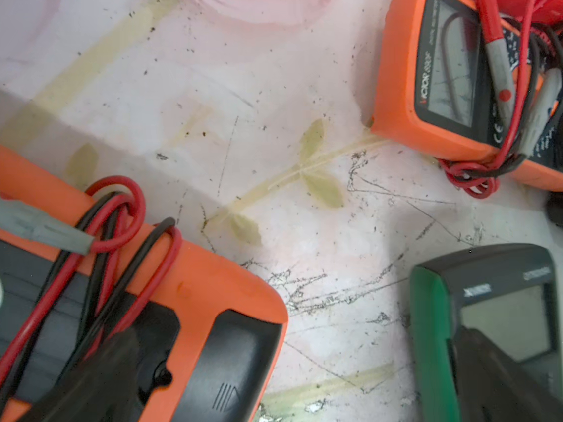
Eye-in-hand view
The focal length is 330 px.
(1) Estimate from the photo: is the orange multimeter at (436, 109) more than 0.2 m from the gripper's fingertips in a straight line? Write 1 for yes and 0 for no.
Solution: 0
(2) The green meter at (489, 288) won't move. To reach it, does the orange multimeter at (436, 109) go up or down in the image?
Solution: Down
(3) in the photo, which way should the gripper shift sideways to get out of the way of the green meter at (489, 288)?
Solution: Left
